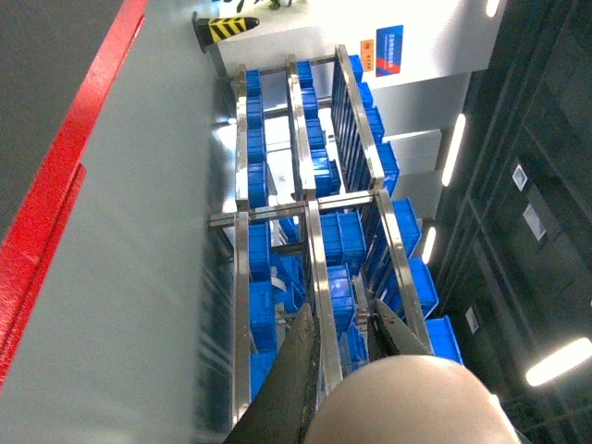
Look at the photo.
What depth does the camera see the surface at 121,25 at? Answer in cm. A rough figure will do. Somewhere near 40 cm.
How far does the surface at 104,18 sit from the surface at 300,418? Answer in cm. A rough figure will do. Approximately 41 cm.
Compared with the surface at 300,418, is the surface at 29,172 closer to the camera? no
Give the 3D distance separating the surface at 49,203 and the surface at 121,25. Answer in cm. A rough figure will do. Roughly 25 cm in a straight line.
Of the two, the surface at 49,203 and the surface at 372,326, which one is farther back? My answer is the surface at 49,203.
